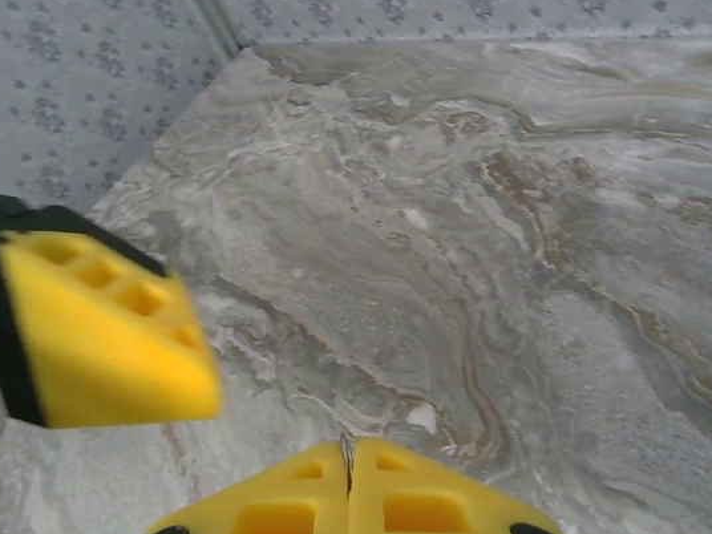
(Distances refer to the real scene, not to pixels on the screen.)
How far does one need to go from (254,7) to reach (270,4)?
37mm

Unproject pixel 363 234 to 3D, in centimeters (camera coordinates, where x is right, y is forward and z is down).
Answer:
(0.6, 46.1, -2.9)

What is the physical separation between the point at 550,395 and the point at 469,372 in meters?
0.05

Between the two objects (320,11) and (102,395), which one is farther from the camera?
(320,11)

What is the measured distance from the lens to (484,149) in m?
0.47

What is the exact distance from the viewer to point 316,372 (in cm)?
38.9

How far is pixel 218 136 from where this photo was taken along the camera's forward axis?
657 mm

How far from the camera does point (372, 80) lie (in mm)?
610

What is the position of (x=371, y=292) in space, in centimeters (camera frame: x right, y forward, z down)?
(1.2, 41.8, 2.1)

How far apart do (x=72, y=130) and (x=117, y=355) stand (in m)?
0.68

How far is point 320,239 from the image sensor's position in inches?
18.70

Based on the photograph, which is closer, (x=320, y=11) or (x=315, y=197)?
(x=315, y=197)

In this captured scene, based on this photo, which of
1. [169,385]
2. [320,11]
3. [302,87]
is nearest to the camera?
[169,385]

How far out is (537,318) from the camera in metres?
0.35

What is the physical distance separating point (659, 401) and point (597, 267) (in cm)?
10.1

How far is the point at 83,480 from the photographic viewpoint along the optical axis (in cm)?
40.1

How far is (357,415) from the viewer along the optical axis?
14.02 inches

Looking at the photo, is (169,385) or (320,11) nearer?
(169,385)

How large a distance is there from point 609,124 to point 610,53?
10.0cm

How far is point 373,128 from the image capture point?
21.75 inches

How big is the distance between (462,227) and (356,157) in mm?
158

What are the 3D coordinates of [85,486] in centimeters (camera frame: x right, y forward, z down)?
(-21.2, 39.6, 17.2)

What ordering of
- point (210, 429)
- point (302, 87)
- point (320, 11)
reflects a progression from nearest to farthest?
point (210, 429), point (302, 87), point (320, 11)
